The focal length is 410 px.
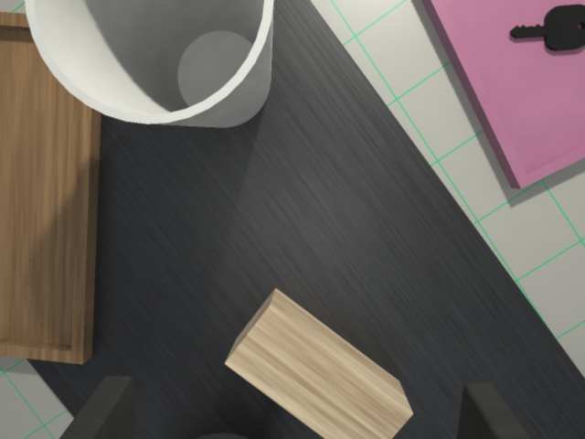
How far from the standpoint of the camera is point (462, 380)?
256 millimetres

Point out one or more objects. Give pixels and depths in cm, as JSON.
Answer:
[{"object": "block", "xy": [317, 374], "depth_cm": 22.3}, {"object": "tray", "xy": [516, 83], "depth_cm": 23.6}, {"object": "key", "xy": [558, 28], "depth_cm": 22.9}, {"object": "cup", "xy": [160, 57], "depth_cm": 22.0}]

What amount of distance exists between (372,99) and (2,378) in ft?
0.983

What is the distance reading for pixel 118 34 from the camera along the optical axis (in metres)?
0.182

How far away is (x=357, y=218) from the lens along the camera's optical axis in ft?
0.818

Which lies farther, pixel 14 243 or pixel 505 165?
pixel 14 243

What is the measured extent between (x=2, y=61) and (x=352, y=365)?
0.272 metres

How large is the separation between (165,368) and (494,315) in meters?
0.209

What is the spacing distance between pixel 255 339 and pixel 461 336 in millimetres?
128

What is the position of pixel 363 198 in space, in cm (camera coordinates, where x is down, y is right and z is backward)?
(-1.2, 4.3, -24.8)

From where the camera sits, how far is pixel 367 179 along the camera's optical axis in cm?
24.7

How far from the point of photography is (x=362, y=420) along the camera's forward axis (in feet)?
0.735

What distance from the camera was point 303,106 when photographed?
24.4 centimetres

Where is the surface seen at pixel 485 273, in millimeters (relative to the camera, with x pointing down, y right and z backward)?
(33, 117, -249)

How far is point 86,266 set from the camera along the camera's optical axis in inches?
9.83

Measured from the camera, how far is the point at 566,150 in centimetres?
23.8
